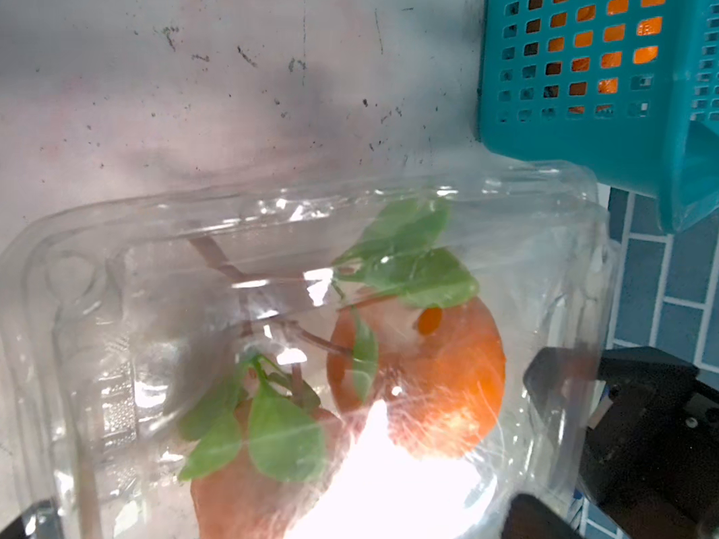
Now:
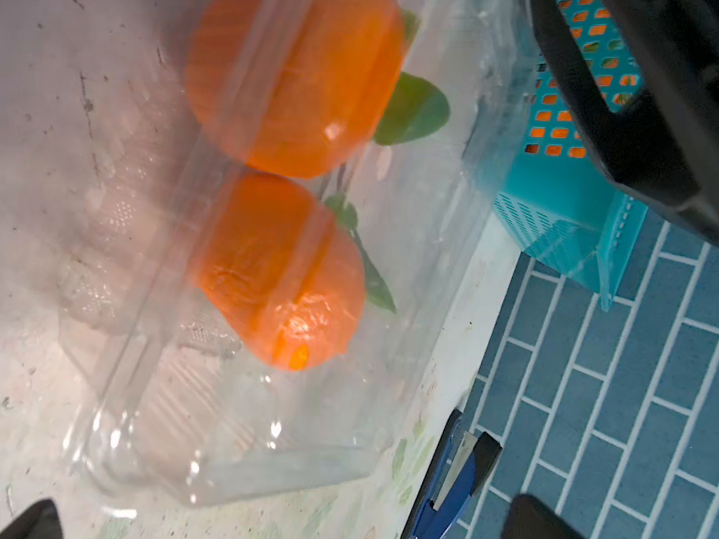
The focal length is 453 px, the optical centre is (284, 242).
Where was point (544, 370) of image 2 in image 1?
[689, 272]
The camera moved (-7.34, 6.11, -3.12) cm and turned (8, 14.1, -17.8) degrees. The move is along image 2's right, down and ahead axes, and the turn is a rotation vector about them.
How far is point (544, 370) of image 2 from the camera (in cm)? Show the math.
Match in image 1: (689, 272)
Lens distortion: small, but non-square pixels can throw off triangulation
Depth by eye: about 61.8 cm
